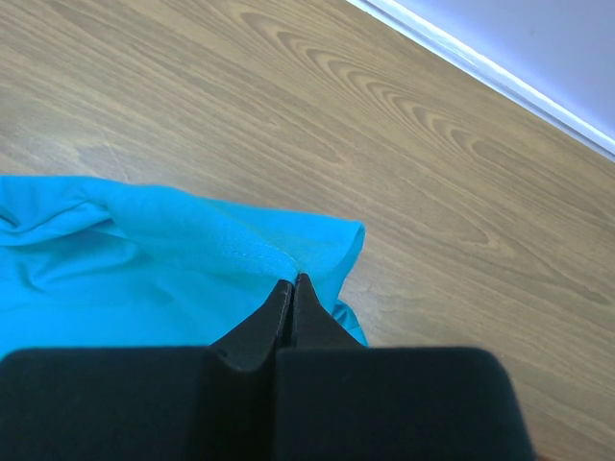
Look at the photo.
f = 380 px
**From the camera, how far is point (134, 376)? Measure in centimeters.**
Approx. 3 cm

